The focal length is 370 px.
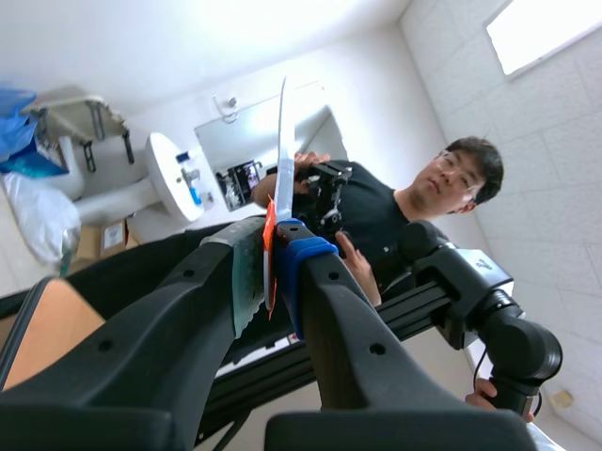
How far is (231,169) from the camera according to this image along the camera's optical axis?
2.64m

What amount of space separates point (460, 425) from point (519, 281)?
248.2 cm

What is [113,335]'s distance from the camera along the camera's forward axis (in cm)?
6.5

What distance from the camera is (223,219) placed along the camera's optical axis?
244.8 centimetres

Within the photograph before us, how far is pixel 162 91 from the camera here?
7.011ft

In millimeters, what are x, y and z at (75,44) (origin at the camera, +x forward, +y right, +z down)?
(1493, -951, -736)

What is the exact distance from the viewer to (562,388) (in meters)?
2.17

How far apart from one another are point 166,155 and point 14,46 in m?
0.88

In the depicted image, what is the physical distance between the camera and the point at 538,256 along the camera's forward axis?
1940mm

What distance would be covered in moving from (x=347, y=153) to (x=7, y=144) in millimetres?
1773

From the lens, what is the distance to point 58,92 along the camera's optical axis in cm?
175.9

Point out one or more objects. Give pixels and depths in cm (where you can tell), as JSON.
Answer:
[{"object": "wall mirror", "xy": [245, 141]}, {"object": "black shirt", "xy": [376, 215]}, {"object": "white sink", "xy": [170, 174], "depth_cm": 212.5}]

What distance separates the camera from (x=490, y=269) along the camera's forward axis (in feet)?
2.25

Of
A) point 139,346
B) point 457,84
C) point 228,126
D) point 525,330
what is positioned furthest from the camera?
point 228,126

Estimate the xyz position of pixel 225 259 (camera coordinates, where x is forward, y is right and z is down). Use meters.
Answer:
(0.098, -0.022, 0.010)

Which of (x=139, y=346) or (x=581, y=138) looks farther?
(x=581, y=138)

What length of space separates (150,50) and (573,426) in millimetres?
3188
